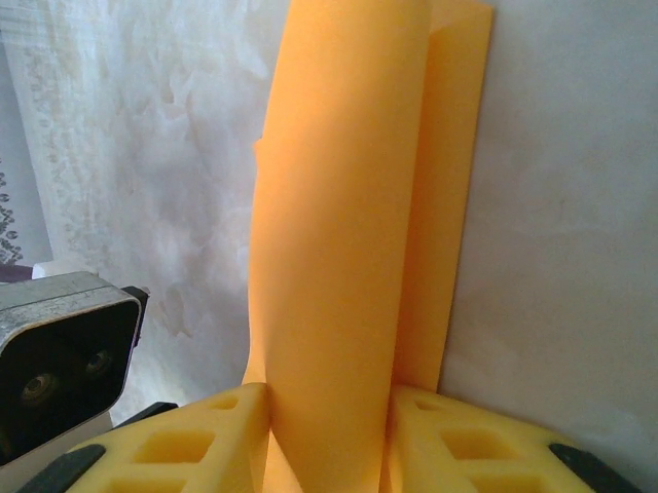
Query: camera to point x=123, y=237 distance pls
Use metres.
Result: About 0.265 m.
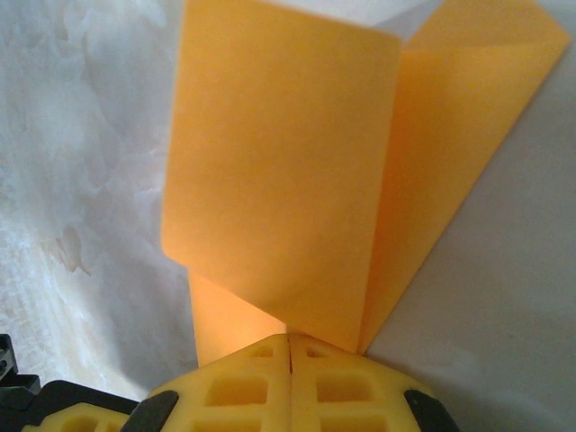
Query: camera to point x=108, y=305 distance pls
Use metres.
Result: About 0.175 m.
